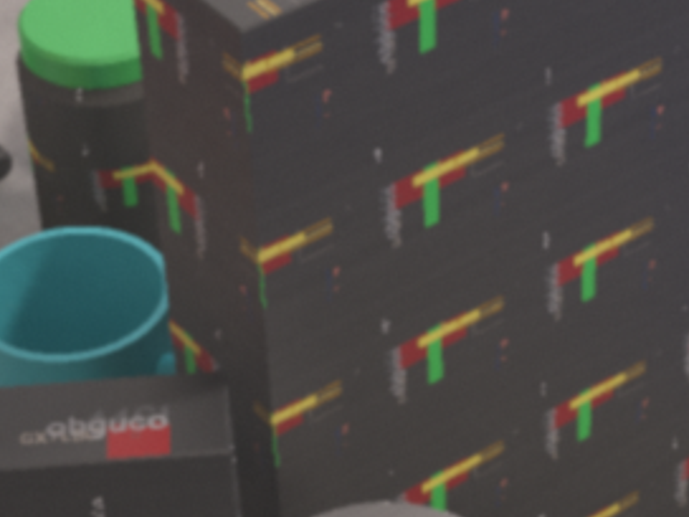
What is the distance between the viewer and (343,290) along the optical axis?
72.7cm

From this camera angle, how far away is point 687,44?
2.517ft

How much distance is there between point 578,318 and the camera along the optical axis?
2.646 feet

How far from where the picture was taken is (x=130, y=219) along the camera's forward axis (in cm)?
100.9

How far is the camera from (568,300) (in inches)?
31.42

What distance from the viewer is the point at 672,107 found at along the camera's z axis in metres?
0.779
